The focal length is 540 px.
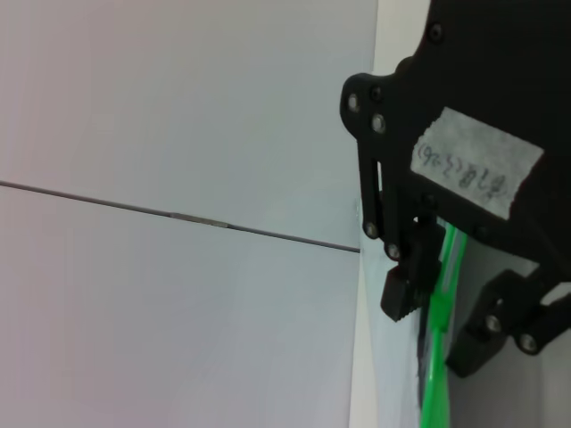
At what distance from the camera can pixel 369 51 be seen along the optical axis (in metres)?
0.504

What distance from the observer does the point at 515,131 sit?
104 mm

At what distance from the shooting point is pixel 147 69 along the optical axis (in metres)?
0.436

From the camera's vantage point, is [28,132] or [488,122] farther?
[28,132]

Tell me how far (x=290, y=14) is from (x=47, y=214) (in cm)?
26.7

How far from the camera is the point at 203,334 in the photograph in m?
0.408

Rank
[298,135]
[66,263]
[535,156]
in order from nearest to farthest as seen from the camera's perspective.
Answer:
[535,156] < [66,263] < [298,135]

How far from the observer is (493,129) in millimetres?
108

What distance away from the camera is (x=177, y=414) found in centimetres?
39.0

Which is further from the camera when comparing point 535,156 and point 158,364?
point 158,364

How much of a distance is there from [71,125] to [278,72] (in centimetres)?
17.5

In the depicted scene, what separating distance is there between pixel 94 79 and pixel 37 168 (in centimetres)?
8.2

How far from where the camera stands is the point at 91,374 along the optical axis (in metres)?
0.376

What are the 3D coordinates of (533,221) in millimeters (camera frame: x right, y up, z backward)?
(51, -1, -111)

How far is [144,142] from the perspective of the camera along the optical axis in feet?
1.385

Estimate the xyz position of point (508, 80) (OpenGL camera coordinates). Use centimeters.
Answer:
(4.2, 2.5, -10.0)

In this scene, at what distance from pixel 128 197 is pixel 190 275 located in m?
0.075

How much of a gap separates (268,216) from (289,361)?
0.116 metres

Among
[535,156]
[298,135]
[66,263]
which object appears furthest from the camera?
[298,135]

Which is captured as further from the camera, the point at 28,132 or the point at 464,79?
the point at 28,132

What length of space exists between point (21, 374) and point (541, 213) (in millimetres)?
353

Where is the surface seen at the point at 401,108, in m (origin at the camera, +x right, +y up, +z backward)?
(0.028, 0.025, -0.125)

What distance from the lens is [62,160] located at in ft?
1.319
